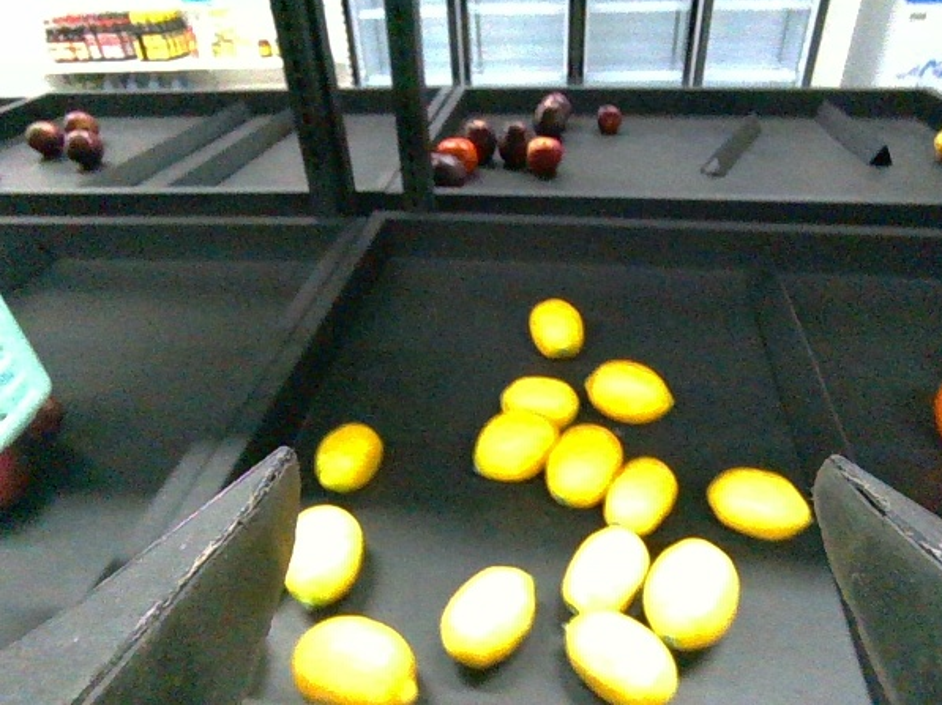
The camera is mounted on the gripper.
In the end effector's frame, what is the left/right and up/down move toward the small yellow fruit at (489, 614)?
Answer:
It's 0.020 m to the left and 0.337 m down in the gripper's frame.
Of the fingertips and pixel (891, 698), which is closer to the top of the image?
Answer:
The fingertips are nearer the top of the image than pixel (891, 698).
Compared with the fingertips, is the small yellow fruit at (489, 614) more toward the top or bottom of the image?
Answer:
The small yellow fruit at (489, 614) is closer to the bottom edge than the fingertips.
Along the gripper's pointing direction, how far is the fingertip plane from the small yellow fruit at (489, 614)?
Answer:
Roughly 0.218 m.
